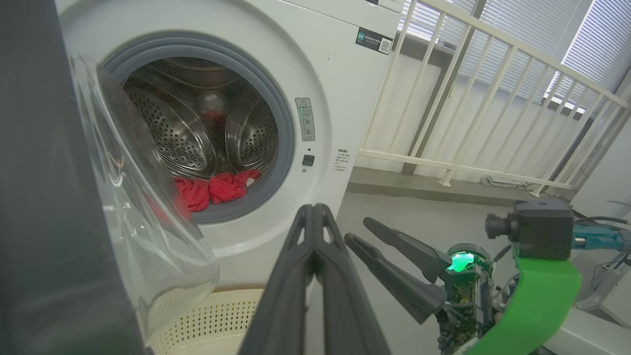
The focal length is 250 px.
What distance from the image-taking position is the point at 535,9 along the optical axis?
1497 mm

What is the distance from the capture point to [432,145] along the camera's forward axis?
5.922 ft

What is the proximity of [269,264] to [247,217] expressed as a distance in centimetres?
13.4

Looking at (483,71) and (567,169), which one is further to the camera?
(567,169)

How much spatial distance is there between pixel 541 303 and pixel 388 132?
5.337 feet

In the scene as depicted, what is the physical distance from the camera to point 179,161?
2.568 feet

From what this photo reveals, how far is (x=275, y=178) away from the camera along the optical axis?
49.1 cm

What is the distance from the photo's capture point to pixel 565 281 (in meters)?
0.125

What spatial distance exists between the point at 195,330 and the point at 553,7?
2471 millimetres

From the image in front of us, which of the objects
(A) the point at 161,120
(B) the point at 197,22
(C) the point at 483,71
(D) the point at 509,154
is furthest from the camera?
(D) the point at 509,154

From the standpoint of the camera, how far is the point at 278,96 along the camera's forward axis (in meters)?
0.426

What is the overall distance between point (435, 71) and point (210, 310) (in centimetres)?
175.3

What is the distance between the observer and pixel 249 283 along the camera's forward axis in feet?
1.900

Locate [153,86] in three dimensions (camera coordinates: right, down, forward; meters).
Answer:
(-0.441, -0.248, 0.677)

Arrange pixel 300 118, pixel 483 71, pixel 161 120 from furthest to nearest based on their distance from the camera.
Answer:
pixel 483 71 → pixel 161 120 → pixel 300 118

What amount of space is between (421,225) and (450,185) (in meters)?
0.687

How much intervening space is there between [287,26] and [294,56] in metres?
0.044

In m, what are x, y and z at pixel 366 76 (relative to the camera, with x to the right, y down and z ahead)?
(0.089, -0.173, 0.438)

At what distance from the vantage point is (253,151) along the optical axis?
0.822m

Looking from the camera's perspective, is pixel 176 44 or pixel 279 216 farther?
pixel 279 216

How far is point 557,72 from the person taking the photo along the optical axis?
1.657 m

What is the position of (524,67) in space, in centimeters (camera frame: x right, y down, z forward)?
(131.4, -69.6, 155.0)

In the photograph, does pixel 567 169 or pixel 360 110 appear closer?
pixel 360 110
